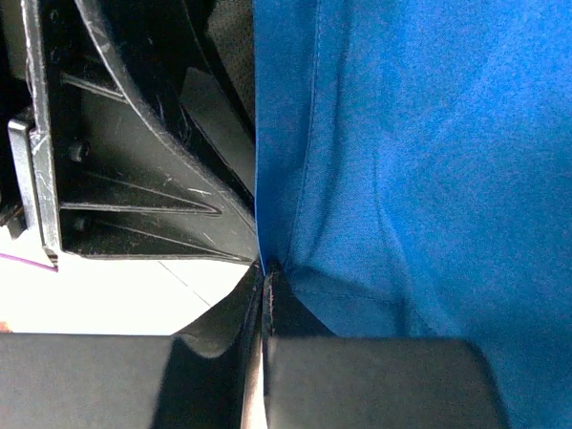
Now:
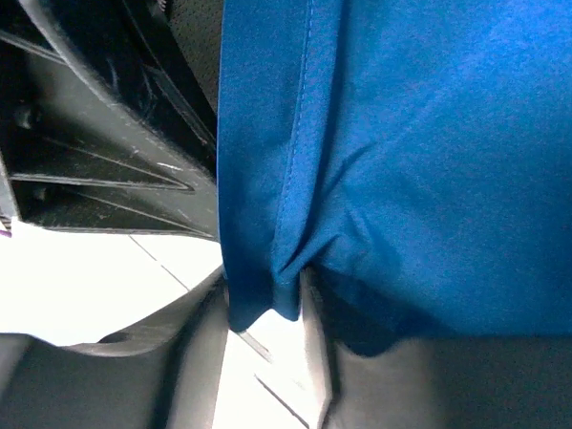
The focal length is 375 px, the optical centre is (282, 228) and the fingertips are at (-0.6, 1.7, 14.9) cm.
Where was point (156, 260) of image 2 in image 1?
[186, 285]
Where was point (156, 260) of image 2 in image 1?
[186, 285]
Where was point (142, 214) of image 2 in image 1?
[170, 240]
